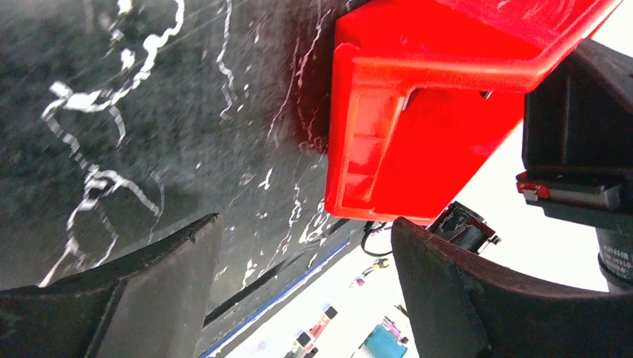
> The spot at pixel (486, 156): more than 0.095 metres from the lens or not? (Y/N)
Y
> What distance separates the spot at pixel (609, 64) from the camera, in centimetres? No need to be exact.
In camera coordinates, the spot at pixel (609, 64) has a depth of 15 centimetres.
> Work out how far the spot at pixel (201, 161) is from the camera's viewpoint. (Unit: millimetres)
The spot at pixel (201, 161) appears at a camera distance of 133 millimetres.
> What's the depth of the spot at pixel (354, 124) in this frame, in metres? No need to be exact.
The spot at pixel (354, 124) has a depth from the camera of 0.14 metres.
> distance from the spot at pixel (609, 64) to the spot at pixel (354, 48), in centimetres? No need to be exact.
As the crow flies, the spot at pixel (609, 64) to the spot at pixel (354, 48) is 13 centimetres.
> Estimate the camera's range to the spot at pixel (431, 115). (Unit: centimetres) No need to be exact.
The camera sees the spot at pixel (431, 115) at a depth of 23 centimetres.
